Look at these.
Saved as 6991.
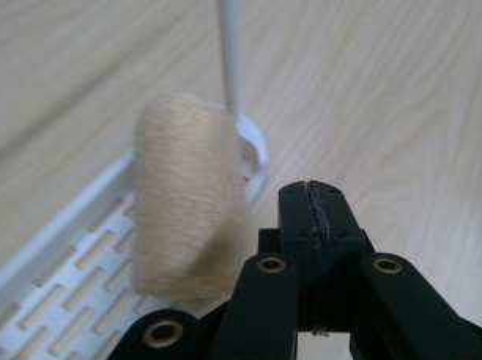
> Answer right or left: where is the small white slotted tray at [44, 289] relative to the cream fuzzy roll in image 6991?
left
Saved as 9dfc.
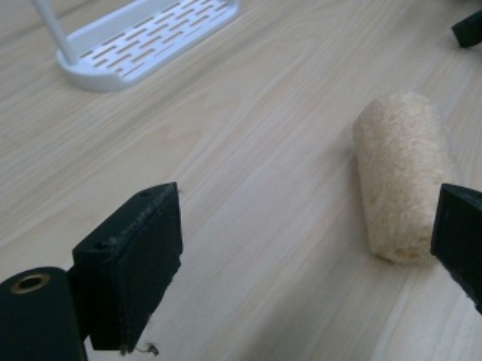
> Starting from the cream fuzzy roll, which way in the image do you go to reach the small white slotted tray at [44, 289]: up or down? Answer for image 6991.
down
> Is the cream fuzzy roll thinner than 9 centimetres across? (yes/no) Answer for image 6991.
yes
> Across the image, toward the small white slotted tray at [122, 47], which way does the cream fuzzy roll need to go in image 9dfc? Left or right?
left
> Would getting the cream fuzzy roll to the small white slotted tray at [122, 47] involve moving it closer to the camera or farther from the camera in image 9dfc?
farther
